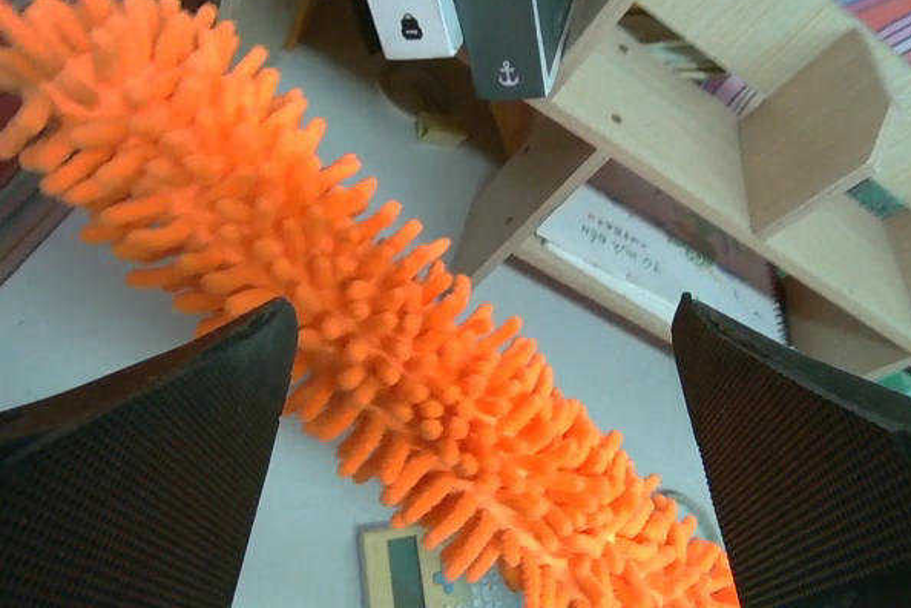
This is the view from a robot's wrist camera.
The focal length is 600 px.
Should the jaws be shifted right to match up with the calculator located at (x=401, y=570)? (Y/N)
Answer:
N.
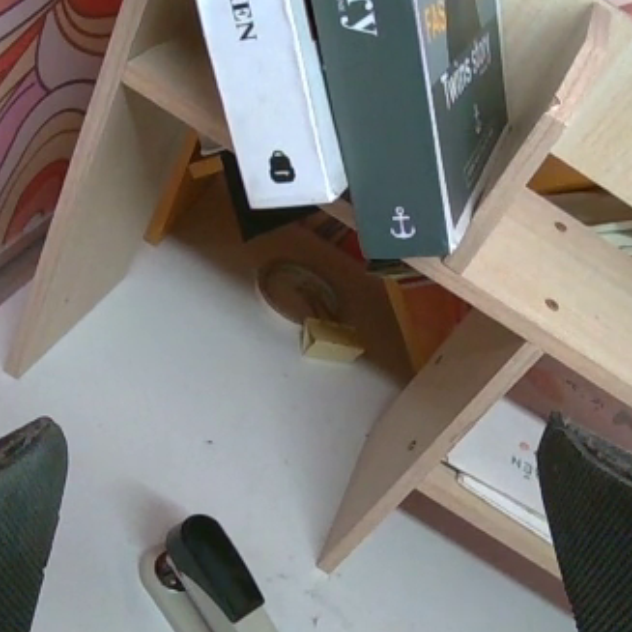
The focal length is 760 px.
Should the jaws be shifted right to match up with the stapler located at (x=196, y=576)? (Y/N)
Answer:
N.
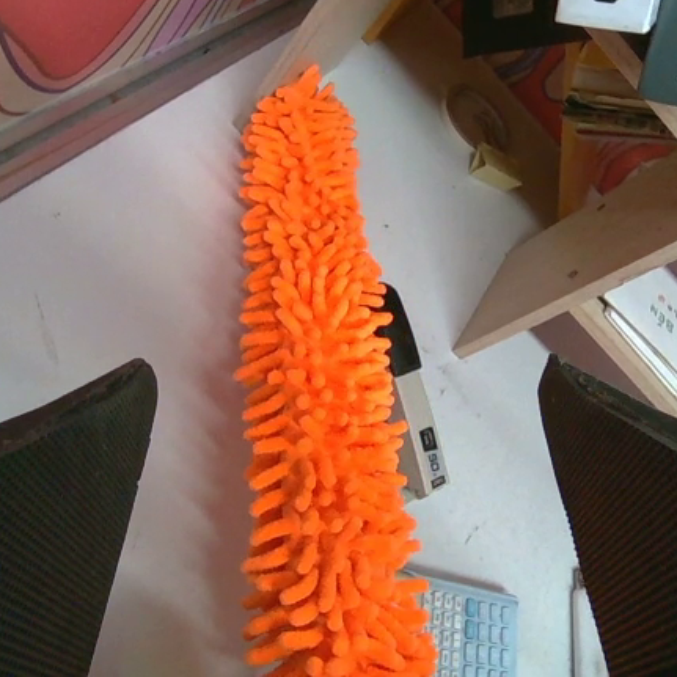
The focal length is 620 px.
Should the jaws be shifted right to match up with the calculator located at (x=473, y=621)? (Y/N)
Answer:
Y.
